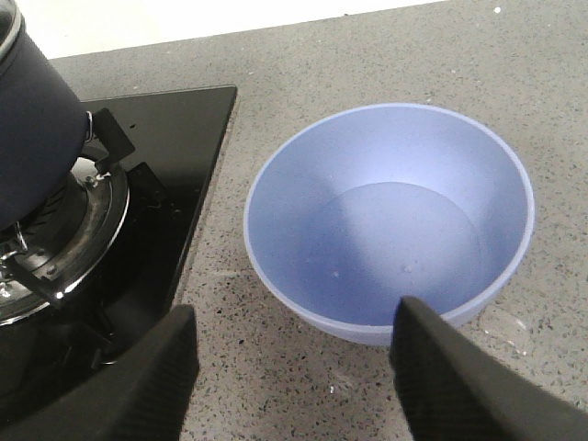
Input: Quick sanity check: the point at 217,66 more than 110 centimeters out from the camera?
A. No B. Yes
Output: A
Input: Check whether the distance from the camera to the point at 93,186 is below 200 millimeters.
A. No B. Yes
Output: A
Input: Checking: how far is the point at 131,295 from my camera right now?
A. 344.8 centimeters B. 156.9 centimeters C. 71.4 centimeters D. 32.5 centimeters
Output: D
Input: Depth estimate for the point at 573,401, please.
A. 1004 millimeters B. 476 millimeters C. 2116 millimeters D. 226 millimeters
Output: D
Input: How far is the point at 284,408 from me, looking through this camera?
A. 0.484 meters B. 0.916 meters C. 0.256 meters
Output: C
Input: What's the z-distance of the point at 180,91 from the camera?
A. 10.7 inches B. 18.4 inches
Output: B
